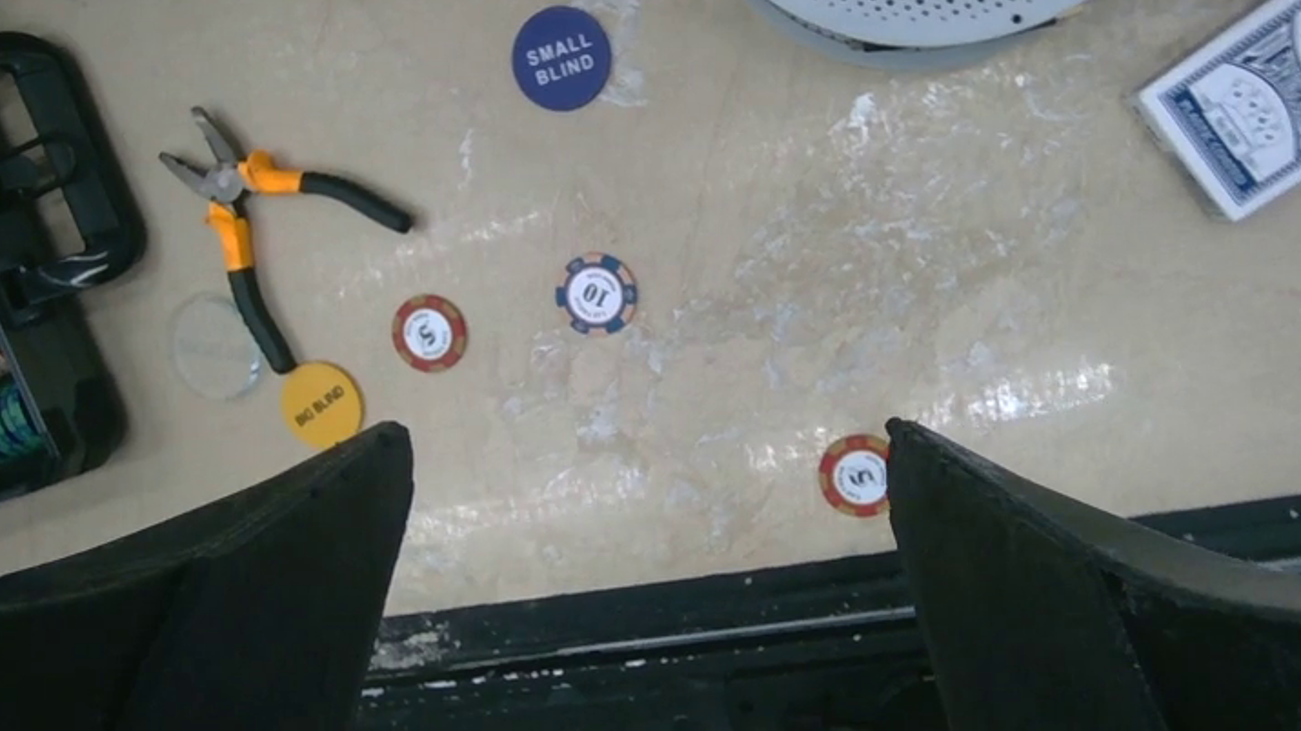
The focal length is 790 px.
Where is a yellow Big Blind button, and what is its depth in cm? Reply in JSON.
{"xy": [322, 402], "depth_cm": 42.1}
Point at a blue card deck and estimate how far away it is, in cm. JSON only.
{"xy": [1281, 77], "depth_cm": 30.2}
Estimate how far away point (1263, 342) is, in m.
0.33
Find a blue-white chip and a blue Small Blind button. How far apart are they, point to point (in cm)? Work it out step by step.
Blue-white chip: at (595, 295), depth ≈ 38.3 cm
Blue Small Blind button: at (561, 57), depth ≈ 36.8 cm
Difference across the image ≈ 11.2 cm
Depth difference = 38.3 − 36.8 = 1.5 cm
Distance = √(difference across the image² + depth difference²) = √(11.2² + 1.5²) = 11.3 cm
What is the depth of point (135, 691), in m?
0.07
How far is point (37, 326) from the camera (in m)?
0.41
